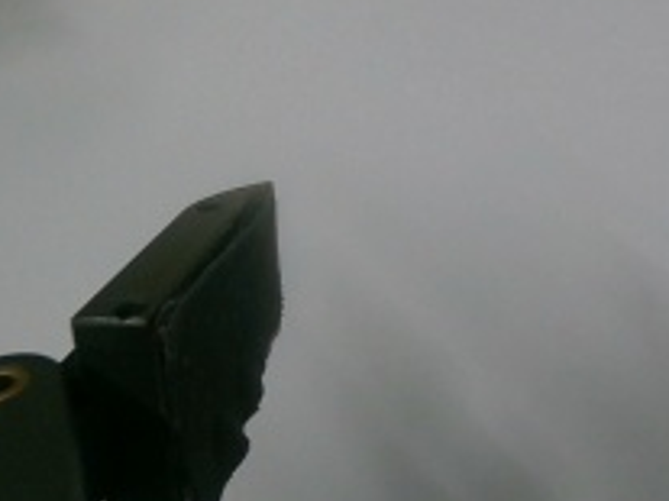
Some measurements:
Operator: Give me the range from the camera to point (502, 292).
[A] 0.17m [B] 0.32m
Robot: A
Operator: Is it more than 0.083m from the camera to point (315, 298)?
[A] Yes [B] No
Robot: A
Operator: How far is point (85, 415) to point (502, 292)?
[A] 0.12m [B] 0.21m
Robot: A
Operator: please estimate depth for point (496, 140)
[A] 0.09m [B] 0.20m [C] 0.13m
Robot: B
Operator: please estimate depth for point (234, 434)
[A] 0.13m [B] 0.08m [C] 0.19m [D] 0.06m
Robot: B
